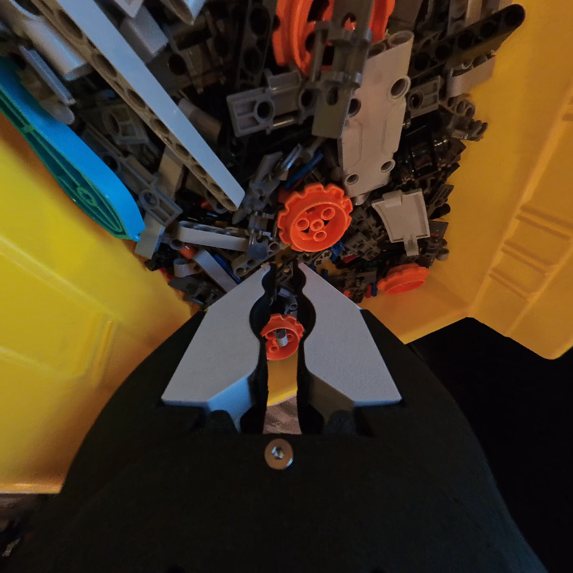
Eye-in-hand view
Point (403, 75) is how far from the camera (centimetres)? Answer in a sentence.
Point (403, 75) has a depth from the camera of 8.3 centimetres.
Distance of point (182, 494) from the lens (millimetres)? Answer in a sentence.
The z-distance from the camera to point (182, 494) is 45 millimetres.
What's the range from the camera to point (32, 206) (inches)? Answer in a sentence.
The z-distance from the camera to point (32, 206) is 3.1 inches.
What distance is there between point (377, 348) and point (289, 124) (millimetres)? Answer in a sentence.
The distance separating point (377, 348) and point (289, 124) is roughly 84 millimetres.
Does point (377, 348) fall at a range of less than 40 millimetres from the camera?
nope
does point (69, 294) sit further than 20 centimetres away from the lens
nope
